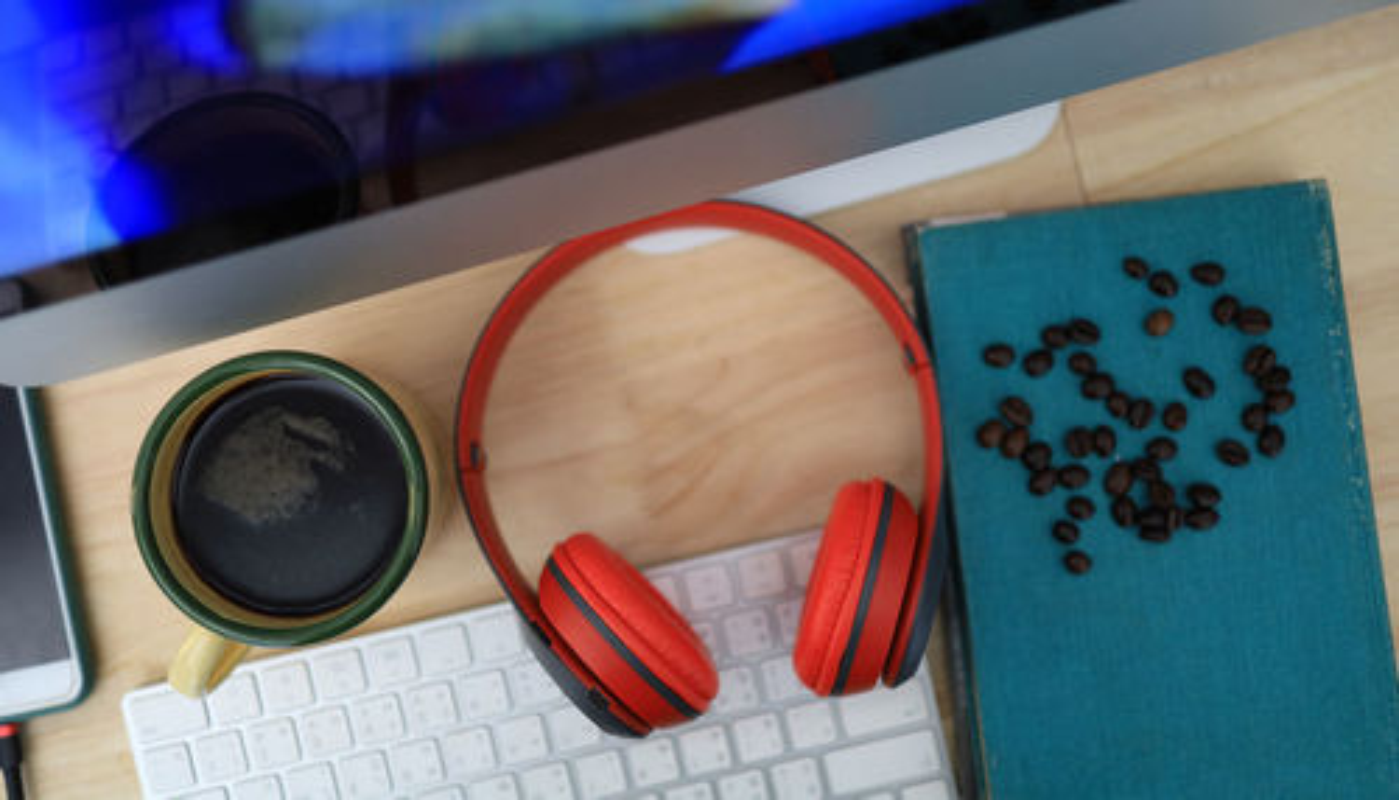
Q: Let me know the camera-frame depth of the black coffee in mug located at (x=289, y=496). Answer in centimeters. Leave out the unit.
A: 35.7
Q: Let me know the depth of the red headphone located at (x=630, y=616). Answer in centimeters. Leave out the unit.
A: 34.0
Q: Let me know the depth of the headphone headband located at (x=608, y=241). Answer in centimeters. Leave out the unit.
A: 39.4
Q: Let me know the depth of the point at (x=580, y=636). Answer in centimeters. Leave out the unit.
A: 34.3
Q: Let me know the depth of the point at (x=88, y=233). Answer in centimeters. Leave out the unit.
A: 27.5
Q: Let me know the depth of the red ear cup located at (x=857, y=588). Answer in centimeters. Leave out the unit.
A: 34.6
